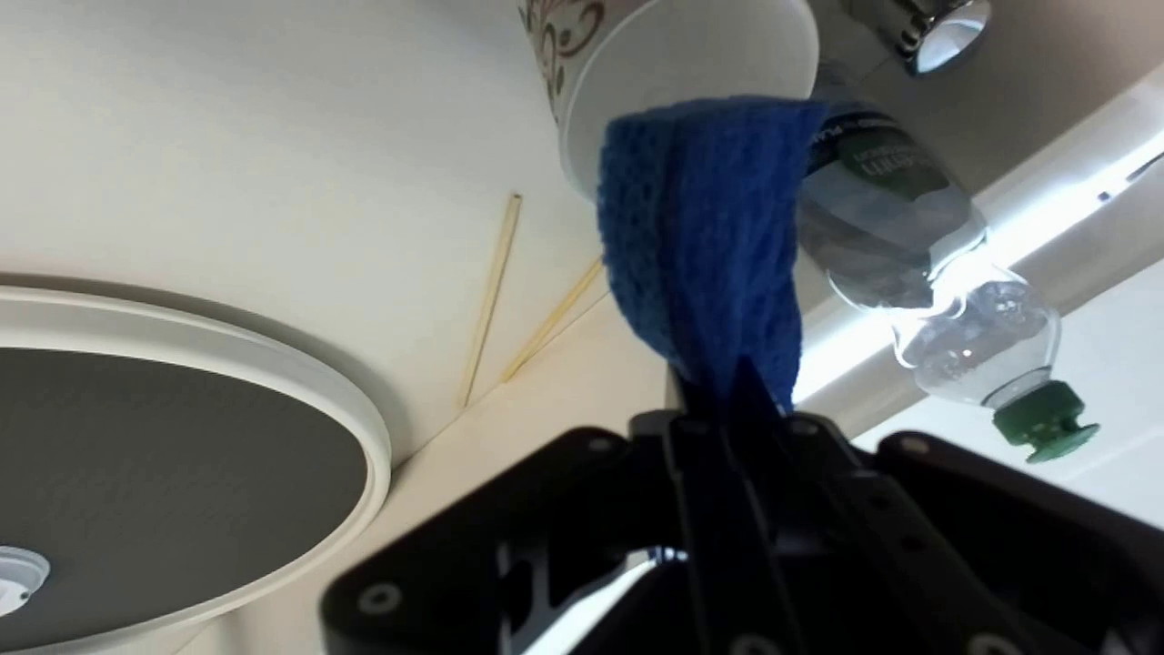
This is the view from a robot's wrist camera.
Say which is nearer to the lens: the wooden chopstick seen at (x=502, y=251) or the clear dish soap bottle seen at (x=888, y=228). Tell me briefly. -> The clear dish soap bottle, I think.
